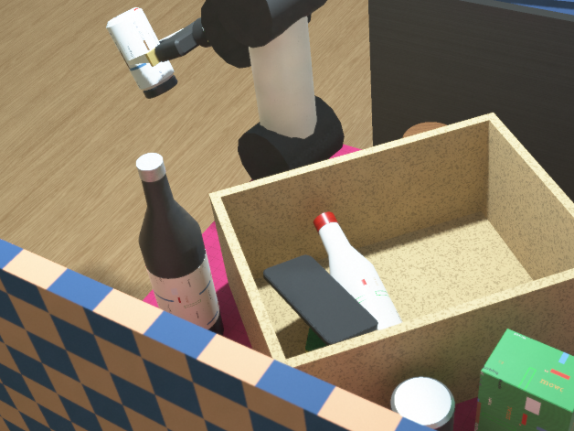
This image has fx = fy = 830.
The jar seen at x=137, y=43 to the bottle seen at x=175, y=252, how far? [cm] -> 47.9 cm
Need to know if the bottle seen at x=175, y=252 is further from the camera than the jar seen at x=137, y=43. -> No
What's the range from the camera to the phone seen at x=320, y=300? [cm] -> 100.7 cm
Depth of the point at x=175, y=294 from the viewer? [cm] -> 101.4 cm
Work out how far the point at x=510, y=427 is from the point at x=342, y=373. [cm] -> 18.1 cm
Is the point at x=188, y=369 farther from the camera than the point at x=342, y=373, or is it the other way around? -> The point at x=342, y=373
How far is the phone seen at x=320, y=300 to the point at x=175, y=294? [cm] -> 17.7 cm
